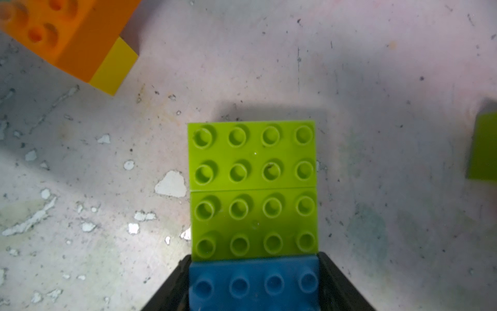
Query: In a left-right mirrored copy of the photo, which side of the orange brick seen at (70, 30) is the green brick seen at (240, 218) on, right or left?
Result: left
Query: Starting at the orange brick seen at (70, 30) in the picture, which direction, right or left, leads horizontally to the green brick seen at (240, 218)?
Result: right
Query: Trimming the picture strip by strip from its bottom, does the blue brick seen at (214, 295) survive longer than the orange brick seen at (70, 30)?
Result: no
